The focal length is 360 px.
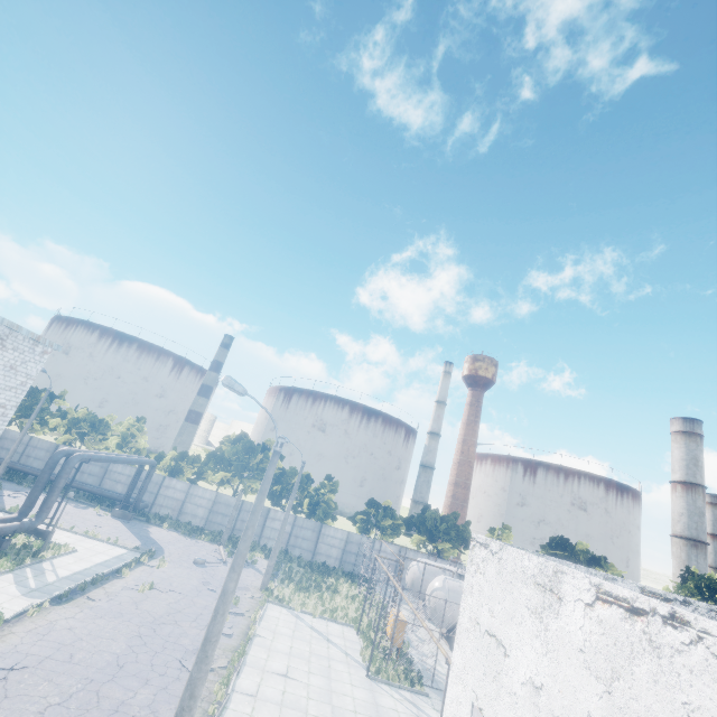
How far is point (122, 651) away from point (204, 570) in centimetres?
1194

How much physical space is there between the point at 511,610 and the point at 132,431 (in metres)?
45.4

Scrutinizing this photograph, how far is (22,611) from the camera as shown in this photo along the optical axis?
571 inches

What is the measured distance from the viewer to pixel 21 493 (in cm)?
3014

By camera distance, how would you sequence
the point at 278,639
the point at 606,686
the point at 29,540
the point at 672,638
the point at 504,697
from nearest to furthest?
the point at 672,638 < the point at 606,686 < the point at 504,697 < the point at 278,639 < the point at 29,540

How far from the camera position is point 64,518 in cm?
2731

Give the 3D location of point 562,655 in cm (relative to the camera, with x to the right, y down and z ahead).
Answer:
(284, 414, 499)

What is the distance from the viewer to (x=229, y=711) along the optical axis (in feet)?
40.7

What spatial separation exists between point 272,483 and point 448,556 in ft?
72.7

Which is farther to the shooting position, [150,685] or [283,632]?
[283,632]

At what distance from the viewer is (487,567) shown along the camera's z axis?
7.58m

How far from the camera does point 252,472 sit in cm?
3931

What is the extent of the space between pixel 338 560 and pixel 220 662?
23.9m

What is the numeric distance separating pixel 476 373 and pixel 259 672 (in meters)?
71.1

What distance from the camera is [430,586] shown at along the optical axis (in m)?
26.2

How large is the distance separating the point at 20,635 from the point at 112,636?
9.92ft

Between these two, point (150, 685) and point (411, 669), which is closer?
point (150, 685)

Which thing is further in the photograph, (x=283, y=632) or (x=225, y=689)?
(x=283, y=632)

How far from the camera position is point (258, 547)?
3588 cm

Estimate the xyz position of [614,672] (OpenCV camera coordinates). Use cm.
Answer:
(299, 367, 419)

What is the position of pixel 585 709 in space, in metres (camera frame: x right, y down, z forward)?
(2.79, 4.32, 4.41)

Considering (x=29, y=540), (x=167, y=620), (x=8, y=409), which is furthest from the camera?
(x=8, y=409)

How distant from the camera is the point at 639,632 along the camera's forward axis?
4051mm
